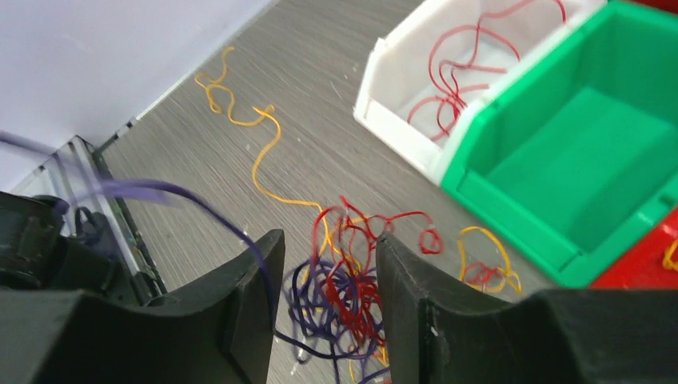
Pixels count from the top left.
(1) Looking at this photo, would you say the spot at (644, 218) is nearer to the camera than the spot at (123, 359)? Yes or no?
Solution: No.
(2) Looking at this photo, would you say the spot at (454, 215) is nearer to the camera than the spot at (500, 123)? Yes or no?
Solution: No.
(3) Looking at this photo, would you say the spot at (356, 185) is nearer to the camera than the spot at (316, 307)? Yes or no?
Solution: No.
